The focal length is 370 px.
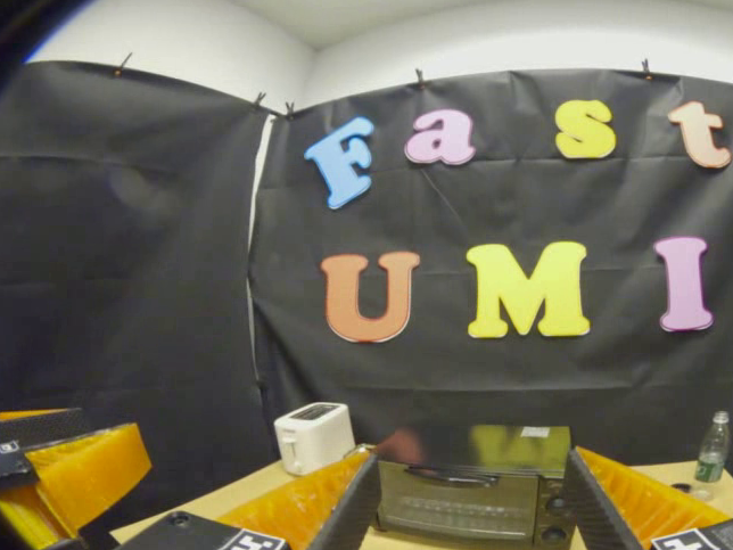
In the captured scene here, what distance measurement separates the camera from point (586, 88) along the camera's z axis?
38.20 inches

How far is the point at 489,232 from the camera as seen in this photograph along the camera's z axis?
3.508ft

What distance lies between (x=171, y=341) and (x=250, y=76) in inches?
54.99

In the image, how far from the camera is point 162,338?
0.969m

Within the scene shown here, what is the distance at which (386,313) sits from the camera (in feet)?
3.691

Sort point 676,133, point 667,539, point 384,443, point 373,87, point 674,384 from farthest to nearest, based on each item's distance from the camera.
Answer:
1. point 373,87
2. point 676,133
3. point 674,384
4. point 384,443
5. point 667,539

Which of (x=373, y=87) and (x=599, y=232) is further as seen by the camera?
(x=373, y=87)

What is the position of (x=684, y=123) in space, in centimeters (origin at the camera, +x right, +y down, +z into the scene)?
(100.4, -65.8, 79.2)

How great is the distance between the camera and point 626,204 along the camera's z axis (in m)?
0.886

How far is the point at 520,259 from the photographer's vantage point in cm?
101.5

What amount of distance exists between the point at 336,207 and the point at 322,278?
0.266 meters

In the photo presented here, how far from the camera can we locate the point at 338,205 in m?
1.204

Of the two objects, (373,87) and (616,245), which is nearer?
(616,245)

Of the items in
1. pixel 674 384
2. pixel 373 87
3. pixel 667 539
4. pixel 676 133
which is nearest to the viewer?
pixel 667 539

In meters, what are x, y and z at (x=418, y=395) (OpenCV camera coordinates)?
(0.144, 0.408, 1.035)

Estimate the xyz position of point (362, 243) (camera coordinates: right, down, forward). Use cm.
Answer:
(-1.6, -11.6, 118.3)

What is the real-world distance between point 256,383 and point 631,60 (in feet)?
6.657

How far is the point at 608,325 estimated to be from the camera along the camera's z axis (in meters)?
0.843

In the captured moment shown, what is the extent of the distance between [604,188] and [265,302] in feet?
3.828

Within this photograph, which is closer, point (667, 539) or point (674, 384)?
point (667, 539)

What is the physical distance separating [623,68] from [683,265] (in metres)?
0.970

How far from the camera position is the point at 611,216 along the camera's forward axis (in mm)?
907

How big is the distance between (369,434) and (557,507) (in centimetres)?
75.7
